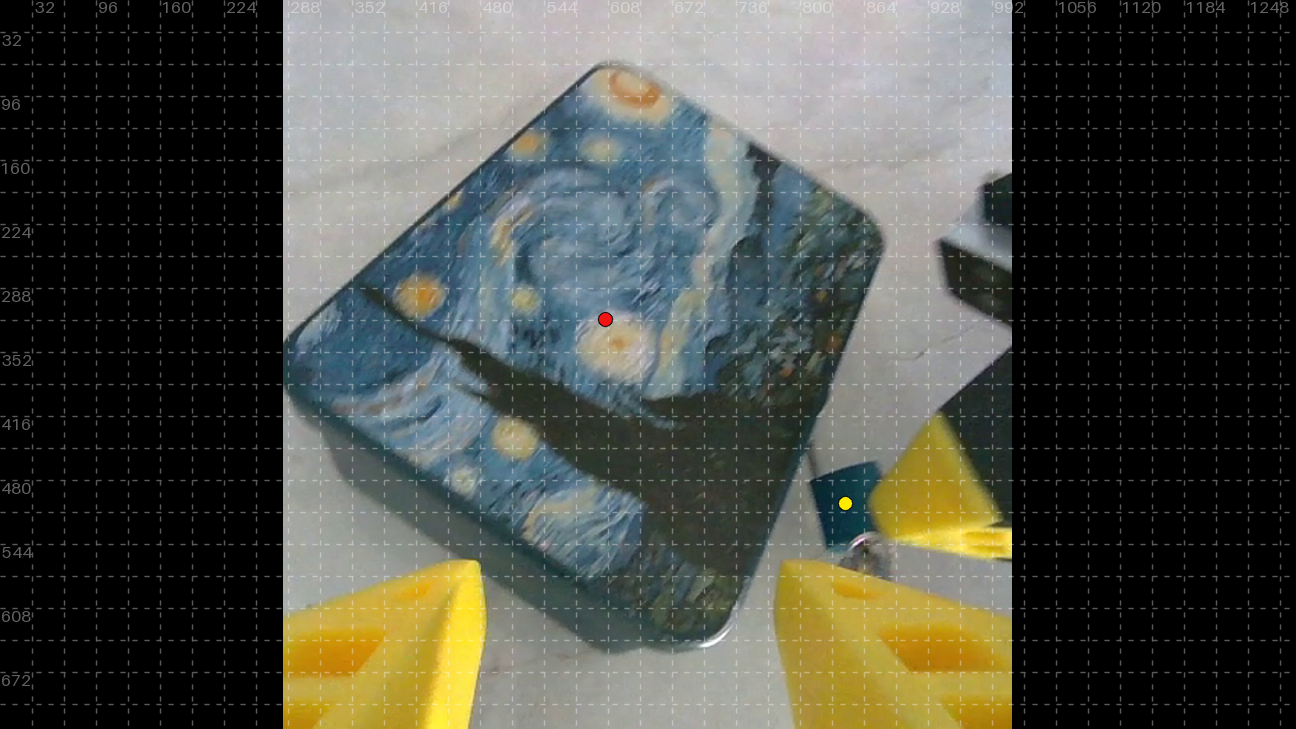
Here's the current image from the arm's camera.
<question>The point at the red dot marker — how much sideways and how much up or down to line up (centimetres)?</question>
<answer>0.6 cm to the left, 0.9 cm up</answer>
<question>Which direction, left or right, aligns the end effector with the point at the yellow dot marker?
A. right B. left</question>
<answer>A</answer>
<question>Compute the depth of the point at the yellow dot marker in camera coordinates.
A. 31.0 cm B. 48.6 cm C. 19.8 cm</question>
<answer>C</answer>
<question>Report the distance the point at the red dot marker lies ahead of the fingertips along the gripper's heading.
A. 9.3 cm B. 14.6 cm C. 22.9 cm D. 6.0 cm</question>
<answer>A</answer>
